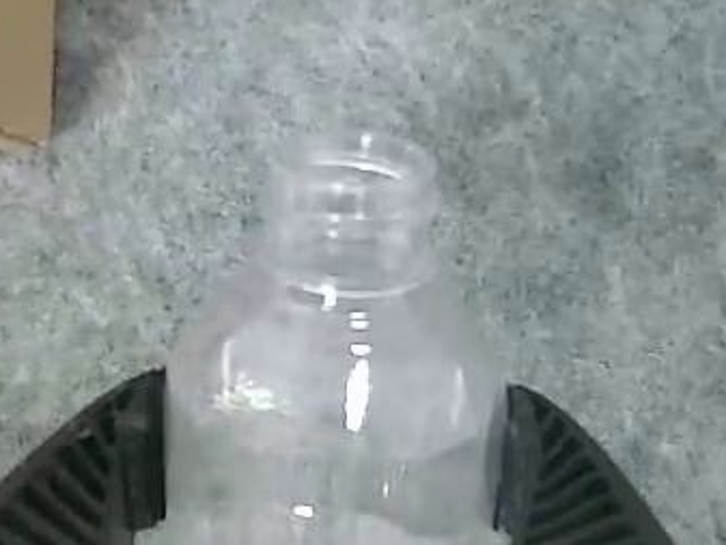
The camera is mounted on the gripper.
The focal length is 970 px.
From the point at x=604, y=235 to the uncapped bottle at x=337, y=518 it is 3.8 in.
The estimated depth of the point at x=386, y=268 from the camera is 5.5 in.
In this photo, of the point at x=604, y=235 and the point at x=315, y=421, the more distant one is the point at x=604, y=235.
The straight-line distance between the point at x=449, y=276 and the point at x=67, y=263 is 3.1 in.
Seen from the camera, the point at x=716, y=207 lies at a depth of 7.9 in.
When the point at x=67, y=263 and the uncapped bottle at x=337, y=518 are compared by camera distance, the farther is the point at x=67, y=263.
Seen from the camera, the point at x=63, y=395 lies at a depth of 7.8 in.
